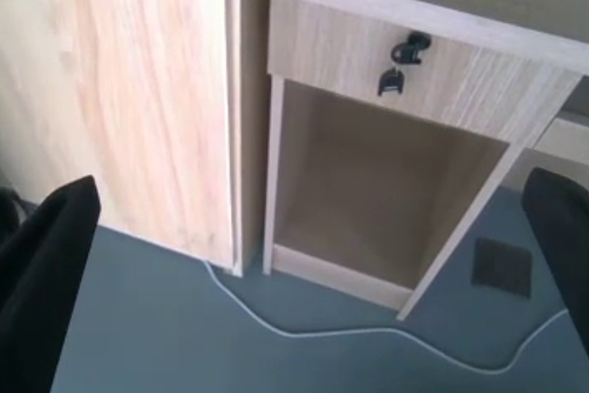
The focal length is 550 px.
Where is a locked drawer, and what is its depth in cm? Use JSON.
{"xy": [475, 89], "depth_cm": 51.1}
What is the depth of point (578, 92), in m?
0.51
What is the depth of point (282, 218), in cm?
98.8
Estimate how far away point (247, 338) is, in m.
1.01
